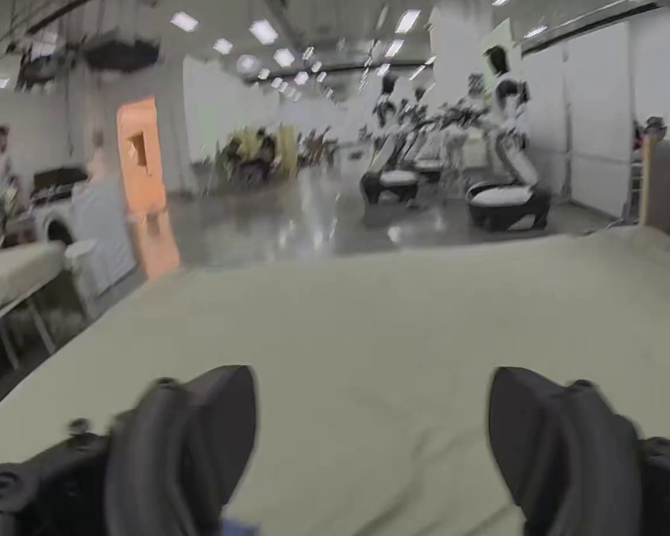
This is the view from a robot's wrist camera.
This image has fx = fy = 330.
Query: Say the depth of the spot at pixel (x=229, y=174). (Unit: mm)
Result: 6664 mm
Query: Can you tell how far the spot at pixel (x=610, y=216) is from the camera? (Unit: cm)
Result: 231.7 cm
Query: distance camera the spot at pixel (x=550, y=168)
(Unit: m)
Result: 3.254 m
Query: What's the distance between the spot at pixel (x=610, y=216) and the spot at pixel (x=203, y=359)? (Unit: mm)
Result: 3339 mm
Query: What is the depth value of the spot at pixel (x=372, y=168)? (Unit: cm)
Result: 399.4 cm
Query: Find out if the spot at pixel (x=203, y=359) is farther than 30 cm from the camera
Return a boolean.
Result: true
